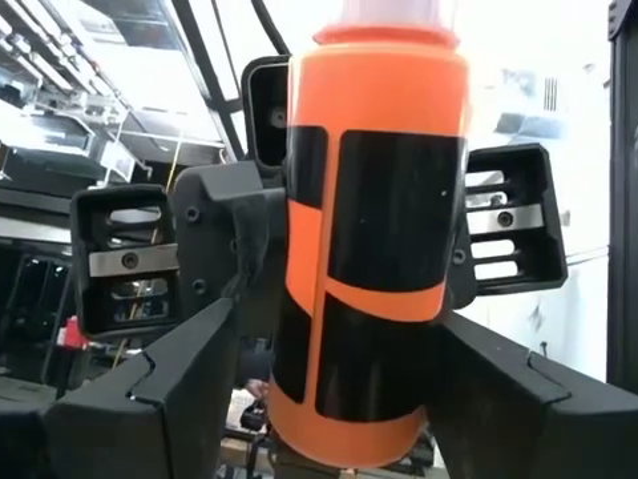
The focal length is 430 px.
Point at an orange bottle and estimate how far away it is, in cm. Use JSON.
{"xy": [378, 155], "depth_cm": 7.3}
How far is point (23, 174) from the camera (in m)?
4.853
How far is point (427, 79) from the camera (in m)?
0.071
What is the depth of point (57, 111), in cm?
362.1
